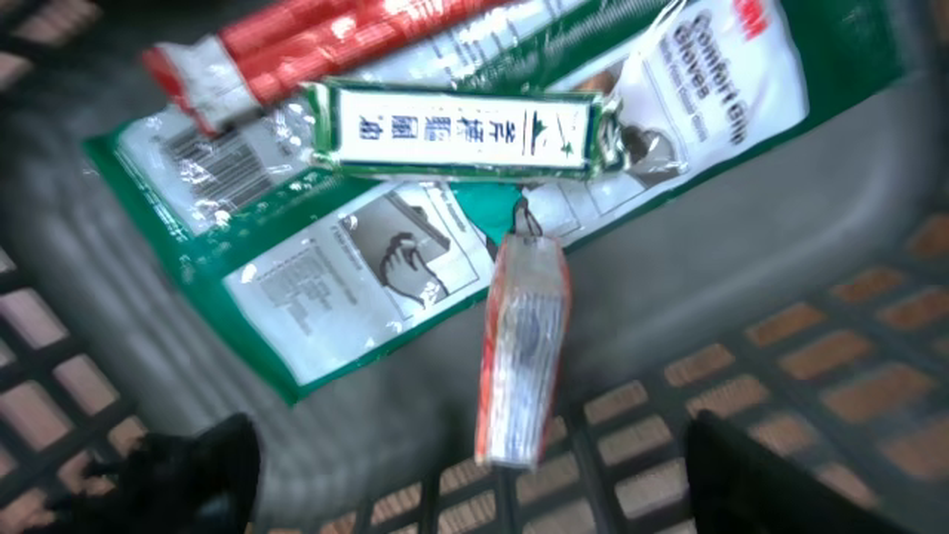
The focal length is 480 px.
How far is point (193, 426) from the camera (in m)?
0.238
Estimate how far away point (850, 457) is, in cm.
13.2
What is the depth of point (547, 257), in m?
0.172
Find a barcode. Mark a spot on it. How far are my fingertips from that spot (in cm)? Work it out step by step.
Where the fingertips would meet: pixel (470, 439), depth ~ 9.5 cm
Barcode: pixel (223, 171), depth ~ 19.5 cm
Ahead = object depth - fingertip depth = 19.5 - 9.5 = 10.0 cm
Right of the fingertips ~ -10.2 cm
Down from the fingertips ~ -7.3 cm
Distance = sqrt(ahead**2 + right**2 + down**2) = sqrt(10.0**2 + (-10.2)**2 + (-7.3)**2) = 16.0 cm
